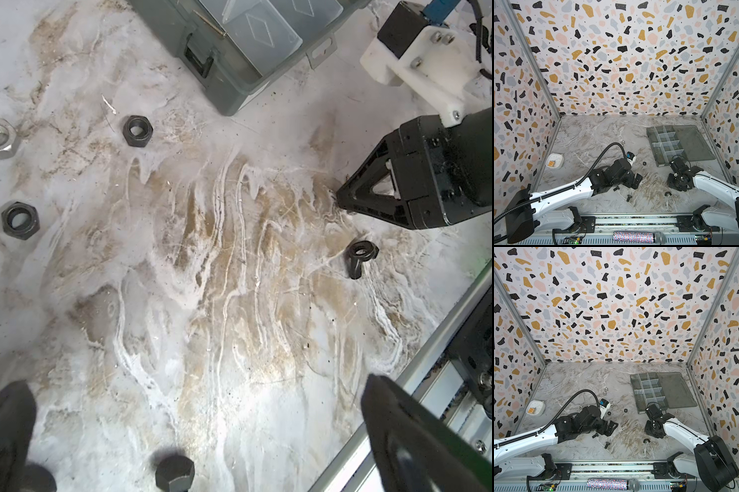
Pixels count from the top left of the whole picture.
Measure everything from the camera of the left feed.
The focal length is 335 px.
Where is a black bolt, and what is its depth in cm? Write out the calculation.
Location: (175, 471)
Edge pixels: (155, 472), (194, 472)
Size in the image = 194 - 155 = 39 px
Actual size ≈ 2.5 cm
Distance from the camera = focal length · actual size / size in the image = 335 · 2.5 / 39 = 21.5 cm
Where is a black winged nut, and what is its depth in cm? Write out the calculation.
Location: (361, 253)
Edge pixels: (346, 271), (369, 241)
Size in the image = √((369 - 346)² + (271 - 241)²) = 38 px
Actual size ≈ 3.3 cm
Distance from the camera = focal length · actual size / size in the image = 335 · 3.3 / 38 = 29.1 cm
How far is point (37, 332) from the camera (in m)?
0.22
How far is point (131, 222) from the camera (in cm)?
25.2
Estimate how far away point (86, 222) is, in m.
0.24
